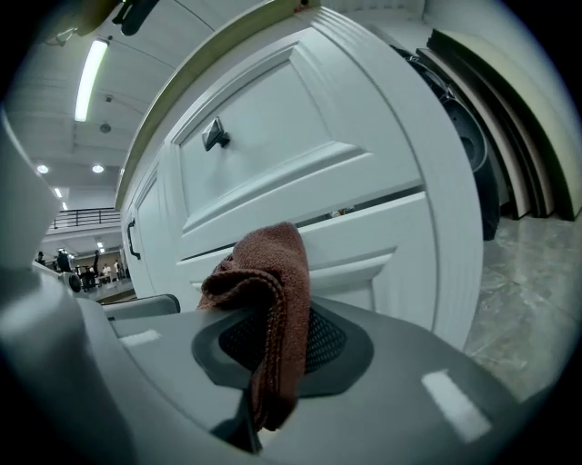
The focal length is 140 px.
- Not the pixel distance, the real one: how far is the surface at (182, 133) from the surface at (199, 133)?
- 4.5 centimeters
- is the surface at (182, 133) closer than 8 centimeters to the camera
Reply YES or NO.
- NO
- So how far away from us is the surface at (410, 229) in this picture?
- 7.4 centimeters
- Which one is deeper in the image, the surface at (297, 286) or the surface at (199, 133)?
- the surface at (199, 133)
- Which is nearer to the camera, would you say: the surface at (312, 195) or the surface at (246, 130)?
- the surface at (312, 195)
